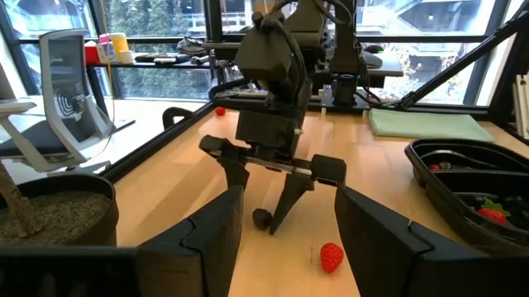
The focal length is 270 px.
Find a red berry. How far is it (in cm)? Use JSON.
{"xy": [331, 252], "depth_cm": 28.3}
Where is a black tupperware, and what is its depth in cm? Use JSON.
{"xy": [461, 186], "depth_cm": 37.6}
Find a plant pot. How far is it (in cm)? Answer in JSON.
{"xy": [97, 235], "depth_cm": 22.1}
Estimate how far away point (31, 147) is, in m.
1.488
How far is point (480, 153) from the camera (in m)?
0.427
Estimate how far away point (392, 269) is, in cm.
6.8
